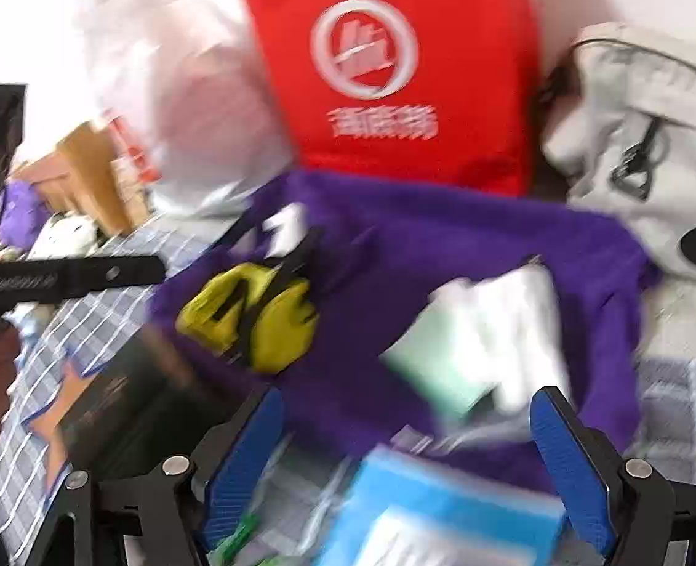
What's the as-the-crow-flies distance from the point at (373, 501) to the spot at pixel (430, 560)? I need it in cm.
3.5 cm

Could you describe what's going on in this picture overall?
A slightly blurry view shows an open purple fabric container holding a yellow and black item and some white and pale green items. Bags stand behind it, and other things lie around it on a checked cloth. Black gripper fingers with blue pads reach in from the bottom.

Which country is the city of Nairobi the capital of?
Nairobi is the capital of Kenya.

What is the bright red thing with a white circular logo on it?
A red bag

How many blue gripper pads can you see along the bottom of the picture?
Two

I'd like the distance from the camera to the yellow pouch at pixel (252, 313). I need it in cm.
26.9 cm

